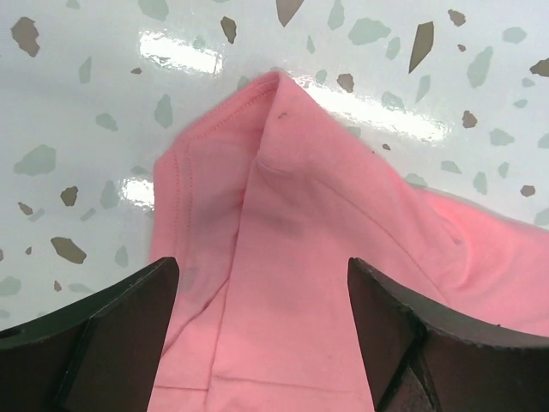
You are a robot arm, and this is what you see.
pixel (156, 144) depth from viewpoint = 183 mm
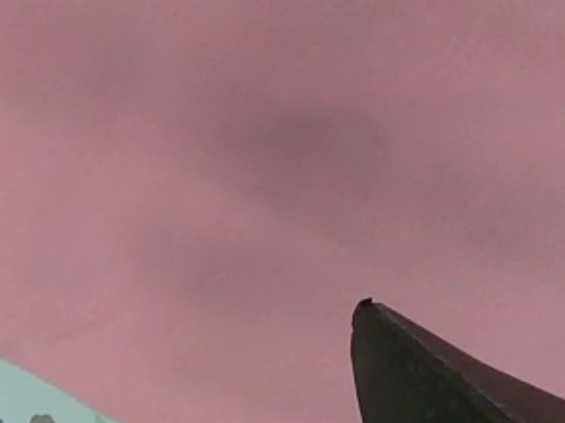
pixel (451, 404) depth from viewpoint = 102 mm
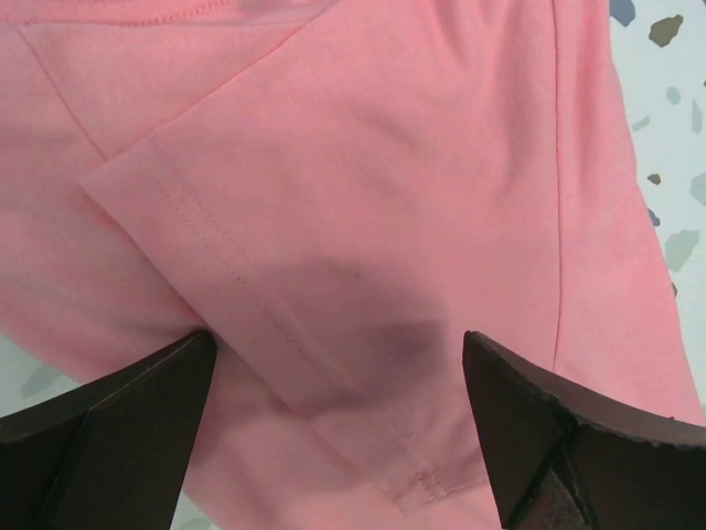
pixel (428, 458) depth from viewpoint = 168 mm
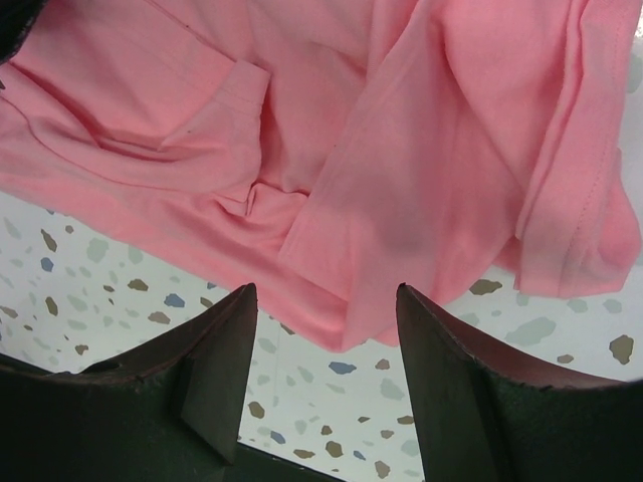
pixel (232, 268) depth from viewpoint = 255 mm
